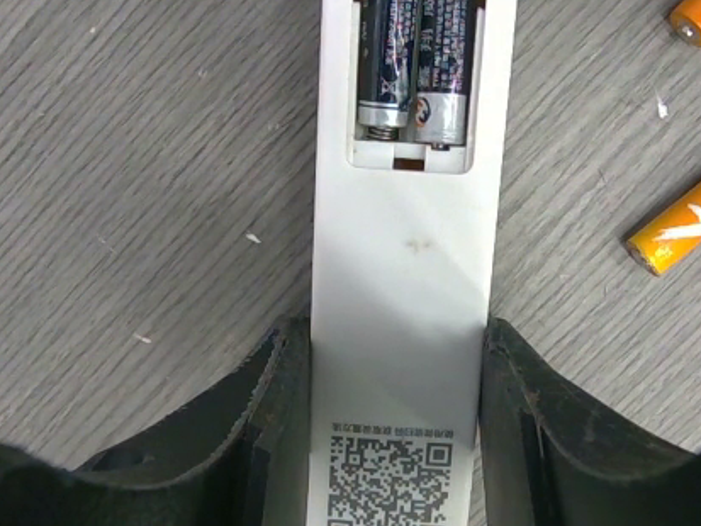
(1) Let me know the depth of the spot at (x=77, y=24). Use a full sentence.
Solution: Along the camera's viewing axis, the spot at (x=77, y=24) is 141 mm out.
(2) Let me know the depth of the spot at (x=423, y=172). Use a full sentence.
Solution: Along the camera's viewing axis, the spot at (x=423, y=172) is 125 mm out.
(3) Let me know the depth of the spot at (x=632, y=224). Use a full sentence.
Solution: Along the camera's viewing axis, the spot at (x=632, y=224) is 147 mm out.
(4) Let me know the depth of the spot at (x=442, y=265). Use a full sentence.
Solution: Along the camera's viewing axis, the spot at (x=442, y=265) is 127 mm out.
(5) Let me know the depth of the spot at (x=29, y=22). Use a full sentence.
Solution: Along the camera's viewing axis, the spot at (x=29, y=22) is 141 mm out.
(6) Let me know the depth of the spot at (x=491, y=190). Use a full sentence.
Solution: Along the camera's viewing axis, the spot at (x=491, y=190) is 123 mm out.
